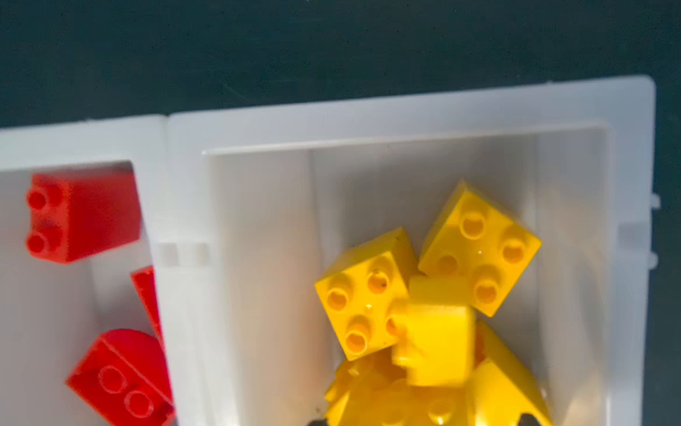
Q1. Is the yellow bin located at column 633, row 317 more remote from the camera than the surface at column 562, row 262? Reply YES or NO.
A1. NO

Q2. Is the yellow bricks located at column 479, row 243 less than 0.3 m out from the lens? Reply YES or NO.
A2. YES

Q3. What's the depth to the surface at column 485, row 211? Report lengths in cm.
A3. around 12.8 cm

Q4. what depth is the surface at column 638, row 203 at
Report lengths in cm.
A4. around 8.5 cm

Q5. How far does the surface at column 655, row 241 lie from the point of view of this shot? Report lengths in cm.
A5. around 14.9 cm

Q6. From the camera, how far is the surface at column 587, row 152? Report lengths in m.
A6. around 0.101 m

